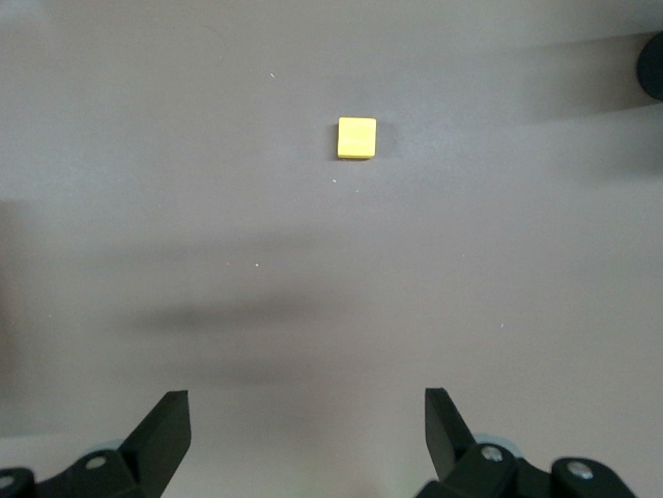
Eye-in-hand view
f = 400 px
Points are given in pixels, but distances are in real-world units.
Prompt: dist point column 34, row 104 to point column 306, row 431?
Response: 650 mm

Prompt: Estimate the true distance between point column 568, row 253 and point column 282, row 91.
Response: 490 mm

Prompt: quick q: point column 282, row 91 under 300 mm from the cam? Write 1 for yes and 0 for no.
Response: 0

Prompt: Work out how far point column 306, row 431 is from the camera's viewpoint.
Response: 663 mm

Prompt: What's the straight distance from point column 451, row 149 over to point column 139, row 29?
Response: 476 mm

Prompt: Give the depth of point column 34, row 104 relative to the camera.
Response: 581 mm

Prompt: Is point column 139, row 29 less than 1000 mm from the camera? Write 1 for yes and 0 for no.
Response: 1

